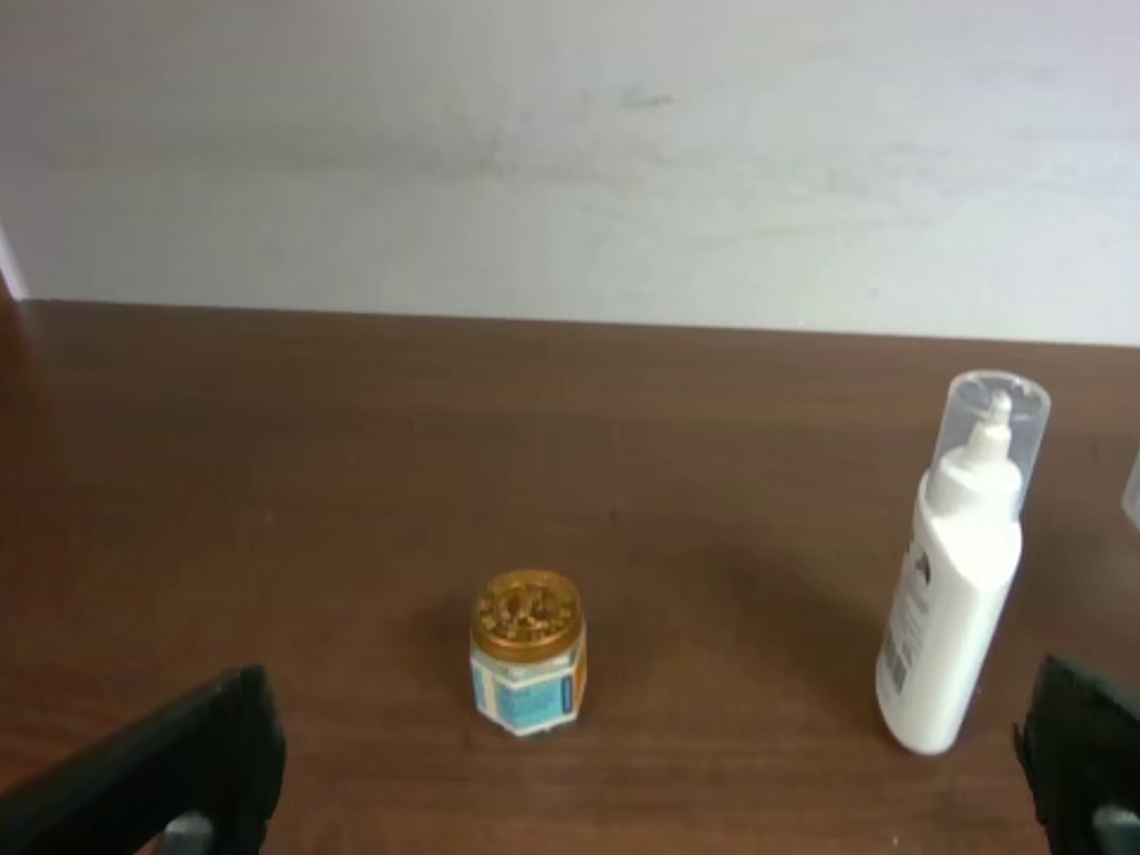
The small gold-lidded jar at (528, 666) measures 3.9 cm across.
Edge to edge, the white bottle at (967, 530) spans 3.2 cm.
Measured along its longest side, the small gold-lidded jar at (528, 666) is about 6.0 cm.
